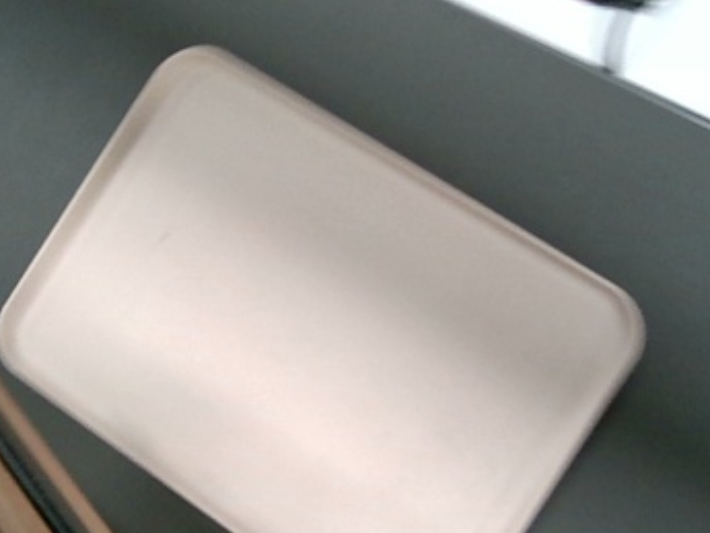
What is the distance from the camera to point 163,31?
58.8 centimetres

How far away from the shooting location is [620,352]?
1.660 feet

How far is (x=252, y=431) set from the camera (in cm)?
52.7

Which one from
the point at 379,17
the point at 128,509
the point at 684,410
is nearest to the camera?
the point at 684,410

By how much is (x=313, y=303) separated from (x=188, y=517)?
0.551 feet

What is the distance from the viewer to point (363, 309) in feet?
1.75

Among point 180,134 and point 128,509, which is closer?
point 128,509

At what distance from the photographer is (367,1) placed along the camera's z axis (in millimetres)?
571

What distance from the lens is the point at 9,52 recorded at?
0.60m

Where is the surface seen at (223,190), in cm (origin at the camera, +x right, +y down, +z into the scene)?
(-9.2, -5.2, 55.9)

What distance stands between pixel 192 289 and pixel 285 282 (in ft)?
0.21

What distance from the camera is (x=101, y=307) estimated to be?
1.825ft

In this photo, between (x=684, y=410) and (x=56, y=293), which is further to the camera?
(x=56, y=293)

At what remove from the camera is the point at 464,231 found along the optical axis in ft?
1.75

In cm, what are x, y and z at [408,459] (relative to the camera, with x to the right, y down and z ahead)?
(3.5, 12.7, 51.1)

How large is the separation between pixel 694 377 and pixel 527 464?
0.12m

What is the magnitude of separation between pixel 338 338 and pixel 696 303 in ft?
0.76

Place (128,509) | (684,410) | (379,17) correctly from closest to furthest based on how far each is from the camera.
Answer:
(684,410), (128,509), (379,17)

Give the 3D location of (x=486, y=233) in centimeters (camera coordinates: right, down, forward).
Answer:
(8.7, -2.1, 53.0)

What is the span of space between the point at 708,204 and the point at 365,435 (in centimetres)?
26.7

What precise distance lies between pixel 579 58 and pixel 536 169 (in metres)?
0.08

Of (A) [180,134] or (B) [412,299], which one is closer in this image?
(B) [412,299]

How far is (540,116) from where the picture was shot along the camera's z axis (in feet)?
1.77
